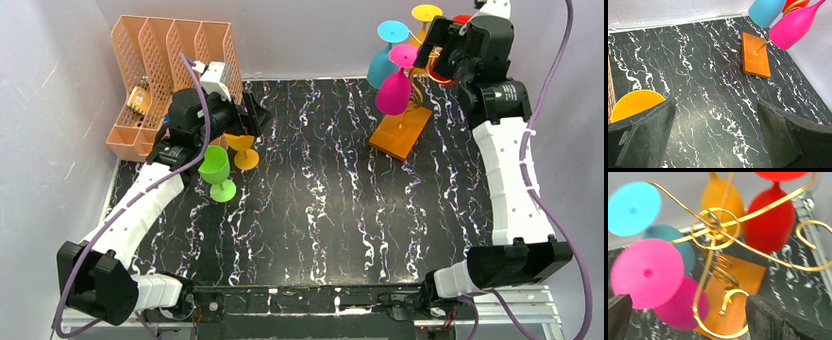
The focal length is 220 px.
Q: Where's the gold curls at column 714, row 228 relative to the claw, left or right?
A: Right.
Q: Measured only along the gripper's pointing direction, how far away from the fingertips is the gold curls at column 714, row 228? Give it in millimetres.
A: About 113 millimetres.
